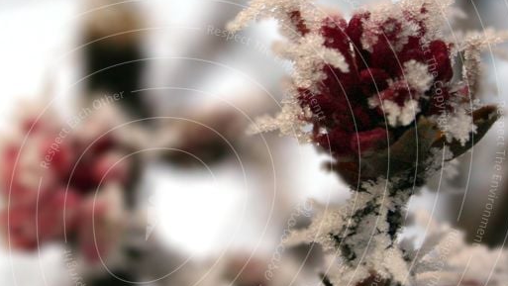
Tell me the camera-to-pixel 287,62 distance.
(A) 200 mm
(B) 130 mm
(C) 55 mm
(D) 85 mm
(B) 130 mm
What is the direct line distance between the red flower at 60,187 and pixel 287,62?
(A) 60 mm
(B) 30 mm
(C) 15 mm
(B) 30 mm
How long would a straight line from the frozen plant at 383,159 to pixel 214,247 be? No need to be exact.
23 mm
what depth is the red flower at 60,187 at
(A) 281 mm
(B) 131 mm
(B) 131 mm
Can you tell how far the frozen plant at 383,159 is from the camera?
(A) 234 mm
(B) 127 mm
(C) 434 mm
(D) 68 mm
(B) 127 mm
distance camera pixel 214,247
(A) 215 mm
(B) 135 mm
(B) 135 mm
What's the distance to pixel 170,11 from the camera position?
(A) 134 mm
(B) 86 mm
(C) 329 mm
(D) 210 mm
(A) 134 mm
